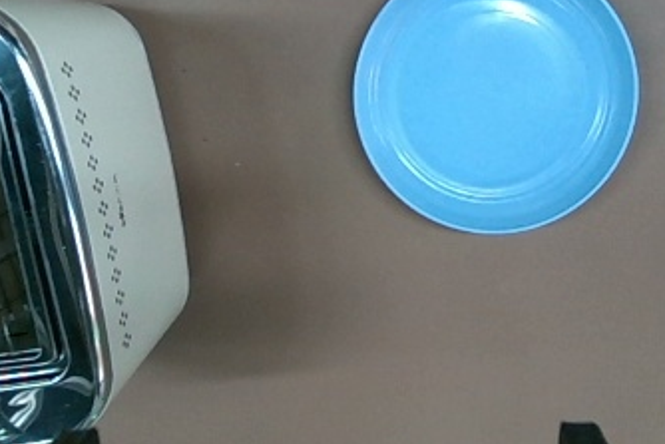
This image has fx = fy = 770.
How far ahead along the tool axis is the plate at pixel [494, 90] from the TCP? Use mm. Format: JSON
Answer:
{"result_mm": 399}
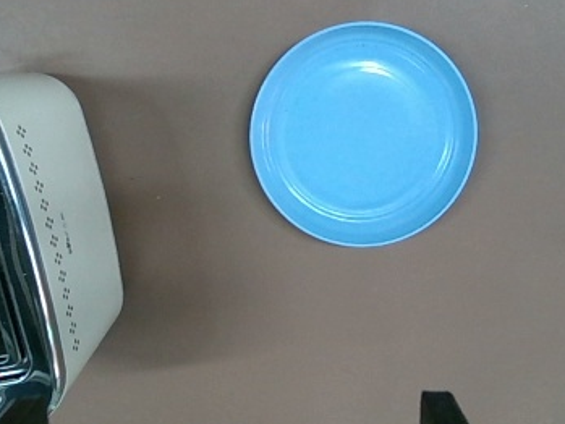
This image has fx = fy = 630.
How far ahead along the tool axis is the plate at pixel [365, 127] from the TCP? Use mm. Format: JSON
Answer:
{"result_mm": 407}
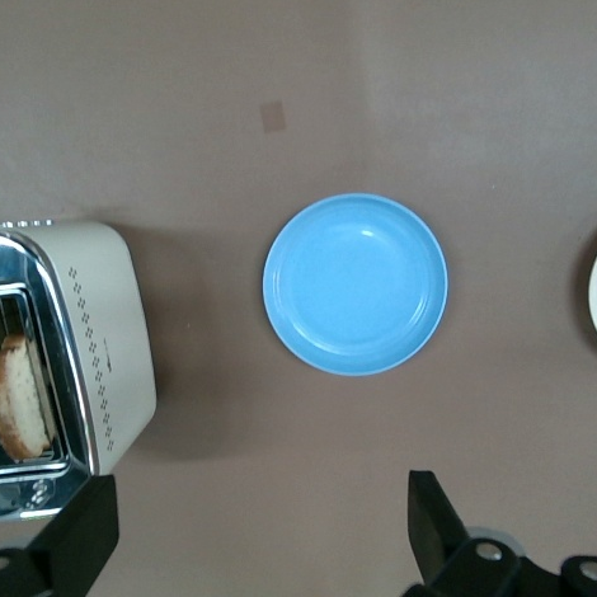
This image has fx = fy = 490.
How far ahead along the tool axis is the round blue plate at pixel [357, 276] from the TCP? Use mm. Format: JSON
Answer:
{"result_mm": 388}
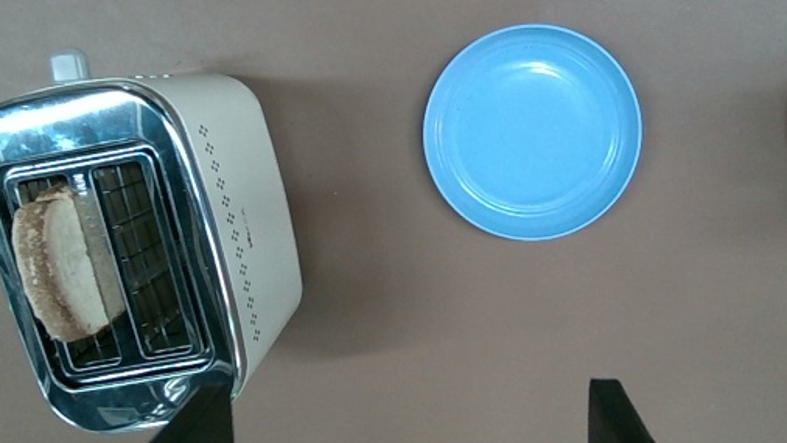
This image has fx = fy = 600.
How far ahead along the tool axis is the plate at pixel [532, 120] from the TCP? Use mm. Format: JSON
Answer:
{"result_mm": 407}
